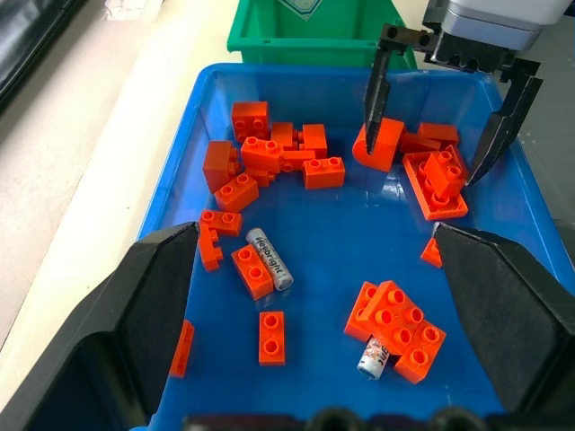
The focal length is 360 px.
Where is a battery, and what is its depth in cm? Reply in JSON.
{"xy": [256, 237], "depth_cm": 24.4}
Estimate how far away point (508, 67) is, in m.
0.201
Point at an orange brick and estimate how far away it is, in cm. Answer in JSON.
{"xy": [272, 325], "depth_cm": 21.3}
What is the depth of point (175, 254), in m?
0.082
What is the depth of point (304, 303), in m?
0.231
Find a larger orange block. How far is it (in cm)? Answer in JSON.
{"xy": [392, 129], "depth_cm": 27.2}
